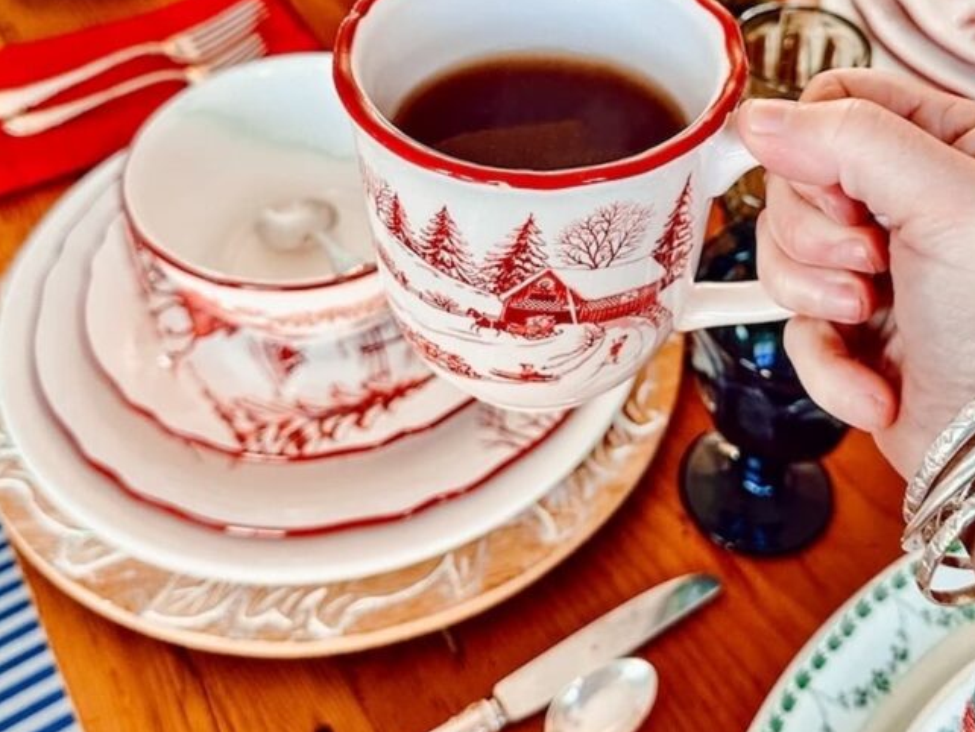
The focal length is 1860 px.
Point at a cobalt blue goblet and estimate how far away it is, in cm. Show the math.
Location: (754, 429)
Opposite edges: (729, 227), (773, 556)
Size in the image = sqrt((773 - 729)^2 + (556 - 227)^2) = 332 px
True size ≈ 13.1 cm
Distance from the camera = focal length * true size / size in the image = 1860 * 13.1 / 332 = 73.4 cm
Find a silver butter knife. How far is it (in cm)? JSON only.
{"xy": [474, 725], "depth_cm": 66.5}
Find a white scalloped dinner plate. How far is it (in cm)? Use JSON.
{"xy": [205, 542], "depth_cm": 68.8}
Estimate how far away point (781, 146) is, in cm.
60.6
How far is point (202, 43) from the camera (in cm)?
93.1
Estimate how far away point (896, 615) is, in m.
0.690
